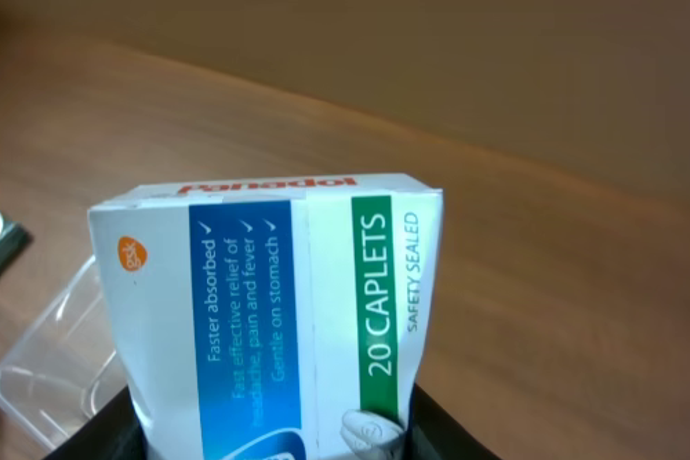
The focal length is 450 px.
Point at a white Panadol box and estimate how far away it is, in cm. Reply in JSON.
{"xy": [268, 272], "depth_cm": 6.8}
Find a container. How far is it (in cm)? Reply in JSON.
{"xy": [57, 376], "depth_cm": 40.1}
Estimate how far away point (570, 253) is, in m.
0.41
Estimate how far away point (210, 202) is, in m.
0.07
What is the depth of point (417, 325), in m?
0.07
